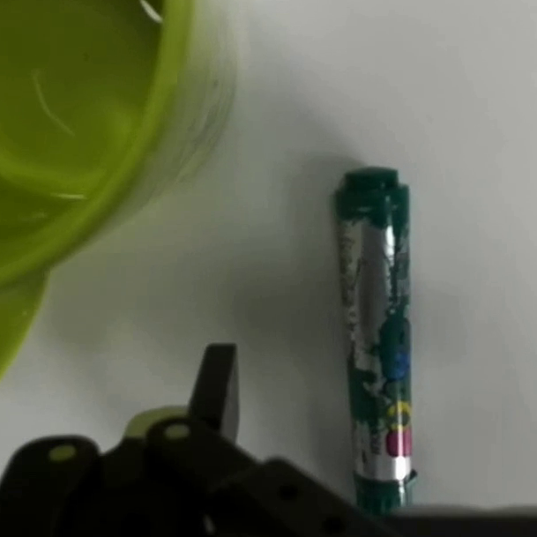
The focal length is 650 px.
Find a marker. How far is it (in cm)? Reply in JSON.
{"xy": [376, 323], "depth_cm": 17.3}
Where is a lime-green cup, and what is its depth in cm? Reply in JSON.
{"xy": [141, 161], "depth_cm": 8.5}
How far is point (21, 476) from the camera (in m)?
0.102
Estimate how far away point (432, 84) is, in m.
0.175
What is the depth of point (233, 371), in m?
0.143
